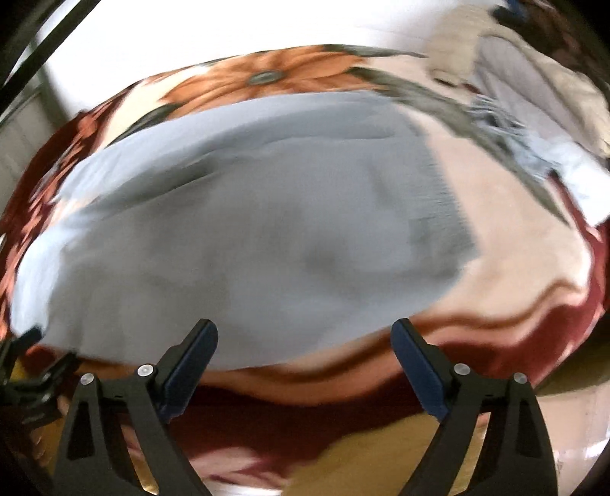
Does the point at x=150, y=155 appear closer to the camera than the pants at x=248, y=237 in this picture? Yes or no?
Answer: no
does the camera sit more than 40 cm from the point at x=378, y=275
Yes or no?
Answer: no
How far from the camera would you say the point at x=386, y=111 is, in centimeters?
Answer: 23.6 cm
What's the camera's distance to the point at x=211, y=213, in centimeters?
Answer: 18.1 cm
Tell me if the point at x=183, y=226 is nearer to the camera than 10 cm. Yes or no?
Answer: no
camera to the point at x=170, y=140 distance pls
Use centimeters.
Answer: 26.1 cm
